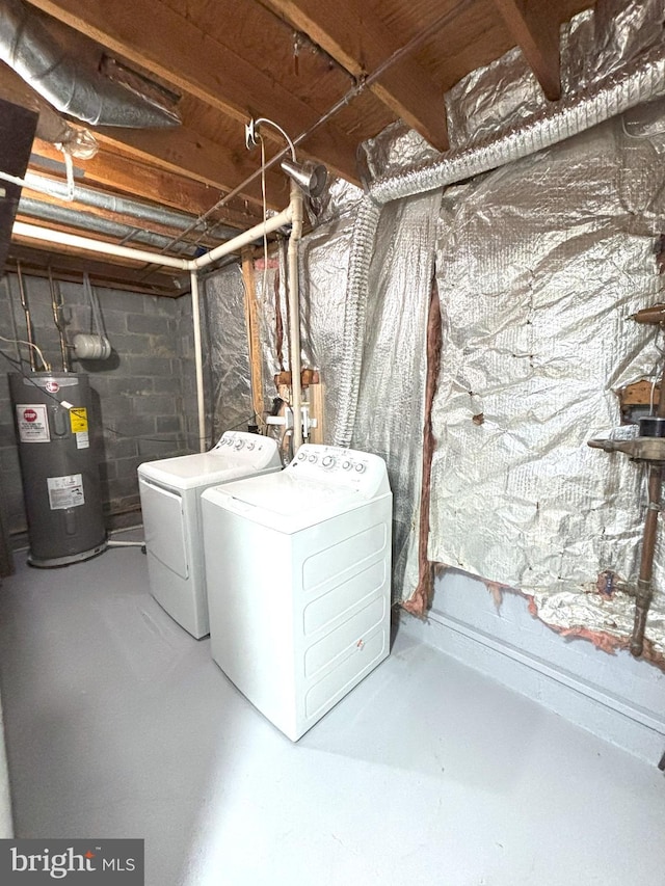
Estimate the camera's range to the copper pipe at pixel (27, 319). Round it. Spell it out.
Two hundred seventy-eight centimetres.

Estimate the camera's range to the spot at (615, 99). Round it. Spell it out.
One hundred twenty-eight centimetres.

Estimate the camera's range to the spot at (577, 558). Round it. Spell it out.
One hundred fifty-four centimetres.

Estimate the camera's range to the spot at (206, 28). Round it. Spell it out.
One hundred forty centimetres.

